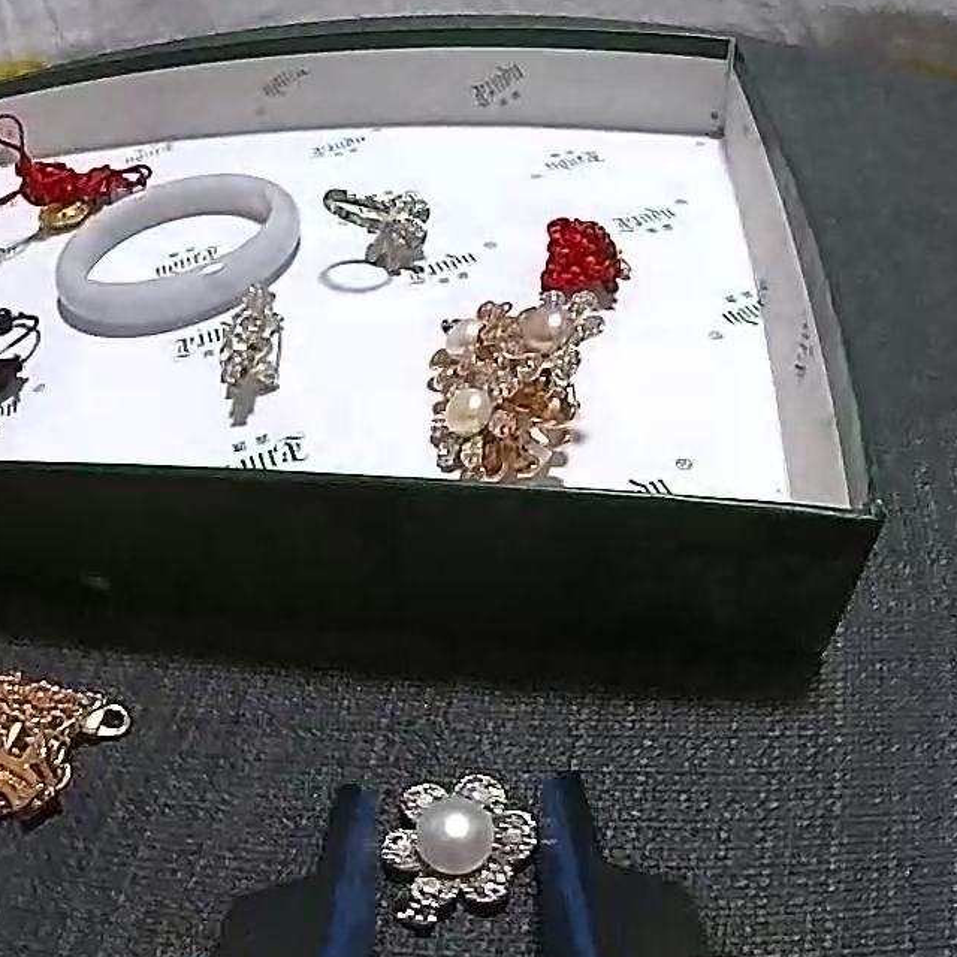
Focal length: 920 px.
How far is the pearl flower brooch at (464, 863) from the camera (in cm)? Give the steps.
True size ≈ 1.7 cm
Endpoints: (444, 789), (476, 908)
Apparent size = √((476 - 444)² + (908 - 789)²) = 123 px
Depth = focal length × true size / apparent size = 920 × 1.7 / 123 = 12.7 cm
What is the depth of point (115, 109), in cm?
28.5
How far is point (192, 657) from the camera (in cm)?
15.2
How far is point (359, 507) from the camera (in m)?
0.13
